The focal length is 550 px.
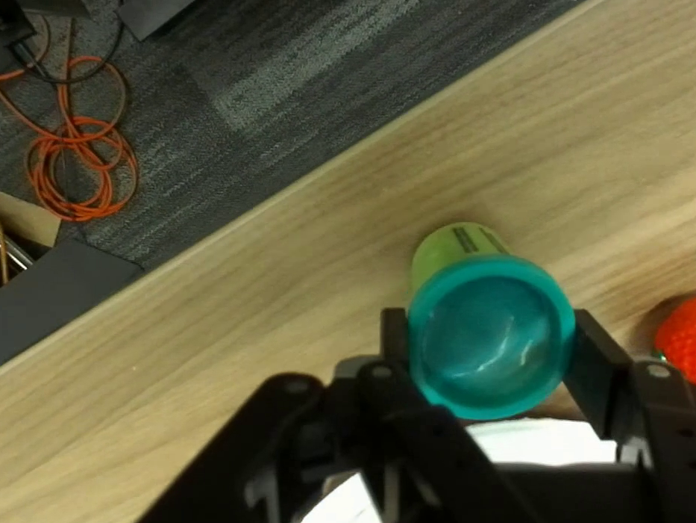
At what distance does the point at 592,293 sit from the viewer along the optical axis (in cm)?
21.4

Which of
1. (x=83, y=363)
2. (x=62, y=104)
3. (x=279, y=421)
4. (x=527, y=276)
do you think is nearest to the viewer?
(x=279, y=421)

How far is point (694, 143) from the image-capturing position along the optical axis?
0.623ft

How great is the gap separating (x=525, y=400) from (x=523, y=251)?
0.068 meters

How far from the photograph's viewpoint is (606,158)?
19.3 centimetres

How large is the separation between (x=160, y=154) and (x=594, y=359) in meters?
1.271

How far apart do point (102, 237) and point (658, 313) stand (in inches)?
52.77

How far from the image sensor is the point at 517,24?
1.146m

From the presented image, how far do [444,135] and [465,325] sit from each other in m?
0.070

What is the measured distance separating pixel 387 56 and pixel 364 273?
1074 mm

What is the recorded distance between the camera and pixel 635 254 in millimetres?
207

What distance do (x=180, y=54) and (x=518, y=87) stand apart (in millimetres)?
1158

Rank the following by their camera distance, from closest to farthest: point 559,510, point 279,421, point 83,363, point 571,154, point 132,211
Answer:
1. point 559,510
2. point 279,421
3. point 571,154
4. point 83,363
5. point 132,211

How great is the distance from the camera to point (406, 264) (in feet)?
0.687

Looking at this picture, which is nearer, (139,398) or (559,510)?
(559,510)

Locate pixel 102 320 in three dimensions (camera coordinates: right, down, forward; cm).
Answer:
(-9.5, 2.3, 22.0)

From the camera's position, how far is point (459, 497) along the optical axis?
78mm

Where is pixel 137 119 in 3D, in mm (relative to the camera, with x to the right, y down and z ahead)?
(-463, -313, 1252)

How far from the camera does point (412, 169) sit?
19.5 cm

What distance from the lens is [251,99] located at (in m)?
1.229

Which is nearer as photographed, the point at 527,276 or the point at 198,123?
the point at 527,276

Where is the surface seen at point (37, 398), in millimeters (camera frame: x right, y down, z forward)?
(-126, 56, 233)

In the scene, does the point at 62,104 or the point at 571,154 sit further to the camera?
the point at 62,104
